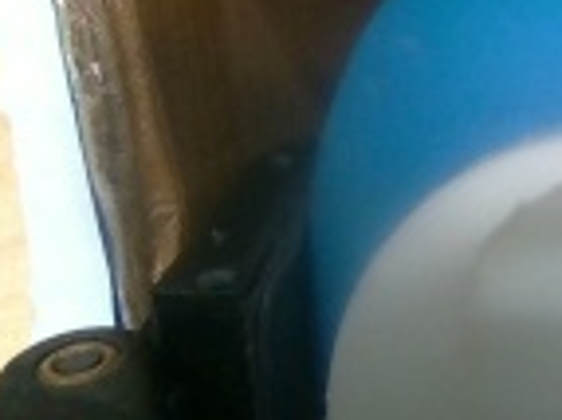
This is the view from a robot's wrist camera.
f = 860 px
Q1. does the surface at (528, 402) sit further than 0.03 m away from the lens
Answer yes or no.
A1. yes

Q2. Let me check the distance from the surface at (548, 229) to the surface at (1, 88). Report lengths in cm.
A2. 26.3 cm

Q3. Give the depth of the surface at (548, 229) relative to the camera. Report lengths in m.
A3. 0.057 m

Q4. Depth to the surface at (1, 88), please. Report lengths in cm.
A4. 29.6 cm

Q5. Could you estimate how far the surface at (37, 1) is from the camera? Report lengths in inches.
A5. 10.9 in

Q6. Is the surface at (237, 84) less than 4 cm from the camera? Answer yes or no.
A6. no

